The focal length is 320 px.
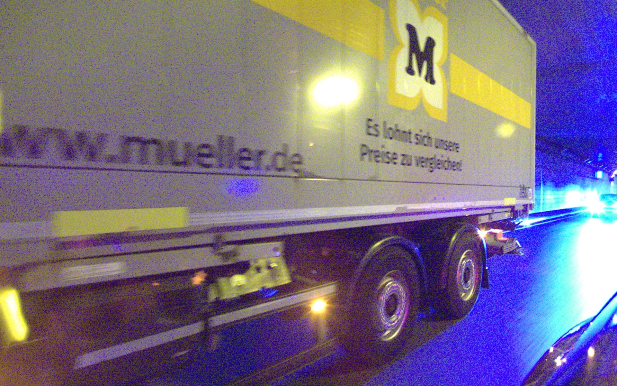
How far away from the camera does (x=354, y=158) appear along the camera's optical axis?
2373 mm

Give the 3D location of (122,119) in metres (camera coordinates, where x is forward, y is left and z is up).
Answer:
(1.42, 0.81, 0.30)

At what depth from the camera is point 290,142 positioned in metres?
1.89

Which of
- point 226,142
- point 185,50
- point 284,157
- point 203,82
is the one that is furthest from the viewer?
point 284,157

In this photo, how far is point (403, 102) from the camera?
2.56 meters

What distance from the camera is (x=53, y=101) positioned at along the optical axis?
1.15m

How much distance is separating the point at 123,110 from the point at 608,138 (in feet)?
90.9

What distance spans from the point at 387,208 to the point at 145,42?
1.93 m

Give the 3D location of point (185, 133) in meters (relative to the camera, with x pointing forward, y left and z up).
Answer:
(1.44, 0.54, 0.24)

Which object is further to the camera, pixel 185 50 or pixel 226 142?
pixel 226 142

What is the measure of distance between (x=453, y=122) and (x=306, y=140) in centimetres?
214

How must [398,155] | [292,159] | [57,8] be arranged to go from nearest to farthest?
[57,8] < [292,159] < [398,155]

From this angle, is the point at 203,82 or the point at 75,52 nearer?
the point at 75,52

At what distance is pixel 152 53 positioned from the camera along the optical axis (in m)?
1.32

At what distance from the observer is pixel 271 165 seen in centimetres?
173

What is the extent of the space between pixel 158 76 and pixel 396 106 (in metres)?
1.95

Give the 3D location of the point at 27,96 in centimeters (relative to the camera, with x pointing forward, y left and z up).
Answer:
(113, 98, 32)

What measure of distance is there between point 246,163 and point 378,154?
116 cm

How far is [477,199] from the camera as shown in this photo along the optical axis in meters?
3.72

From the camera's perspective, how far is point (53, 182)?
3.84ft

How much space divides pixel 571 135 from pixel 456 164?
70.6 ft

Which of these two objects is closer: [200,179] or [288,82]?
[200,179]

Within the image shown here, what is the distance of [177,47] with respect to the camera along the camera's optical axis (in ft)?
4.45
